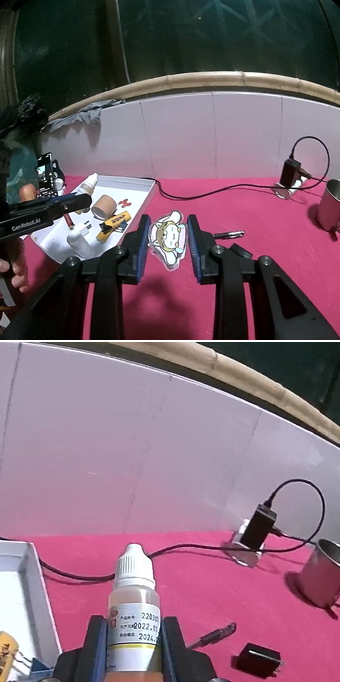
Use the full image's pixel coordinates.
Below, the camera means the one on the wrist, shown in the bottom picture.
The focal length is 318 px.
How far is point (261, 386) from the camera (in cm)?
48.4
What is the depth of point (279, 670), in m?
0.332
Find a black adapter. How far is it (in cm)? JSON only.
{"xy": [257, 658], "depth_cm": 31.3}
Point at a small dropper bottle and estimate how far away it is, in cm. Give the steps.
Position in the image: (133, 585)
Endpoints: (107, 619), (161, 619)
Size in the image = 161 − 107 = 54 px
True size ≈ 2.0 cm
Depth = focal length × true size / size in the image = 318 × 2.0 / 54 = 11.8 cm
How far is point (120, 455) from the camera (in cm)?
41.2
